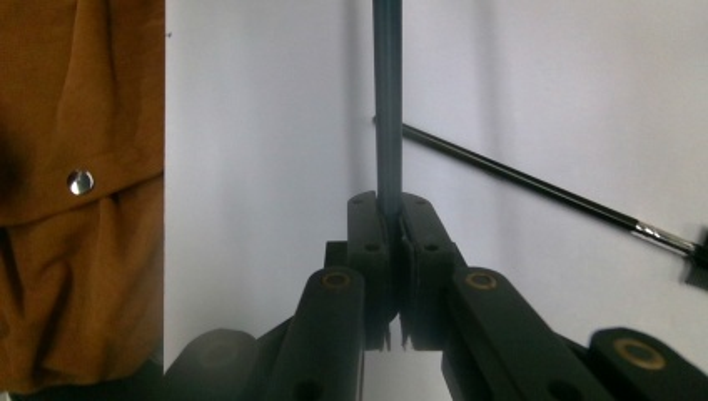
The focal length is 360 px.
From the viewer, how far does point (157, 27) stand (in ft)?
0.83

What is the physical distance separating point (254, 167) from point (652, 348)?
153 millimetres

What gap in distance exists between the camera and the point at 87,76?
0.727 ft

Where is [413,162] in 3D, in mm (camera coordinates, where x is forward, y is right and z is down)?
(161, 27, -16)

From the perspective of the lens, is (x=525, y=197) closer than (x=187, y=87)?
Yes

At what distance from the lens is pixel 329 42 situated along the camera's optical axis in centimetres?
17.2

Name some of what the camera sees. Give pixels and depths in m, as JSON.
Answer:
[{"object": "orange sleeve", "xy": [75, 192], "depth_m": 0.216}, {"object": "thin black stick", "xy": [535, 189], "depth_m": 0.152}]

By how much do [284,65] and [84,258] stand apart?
177 millimetres

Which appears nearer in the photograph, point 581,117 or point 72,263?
point 581,117

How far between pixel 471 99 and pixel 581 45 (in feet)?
0.17

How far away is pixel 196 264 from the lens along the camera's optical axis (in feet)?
0.56

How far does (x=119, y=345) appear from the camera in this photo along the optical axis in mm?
232

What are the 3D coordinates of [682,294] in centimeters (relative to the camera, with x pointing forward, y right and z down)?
(14.1, 12.9, 3.7)

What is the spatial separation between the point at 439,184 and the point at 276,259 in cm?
8.1

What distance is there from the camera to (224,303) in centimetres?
16.7

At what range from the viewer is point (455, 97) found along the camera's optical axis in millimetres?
161

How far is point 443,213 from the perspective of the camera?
15.7 centimetres
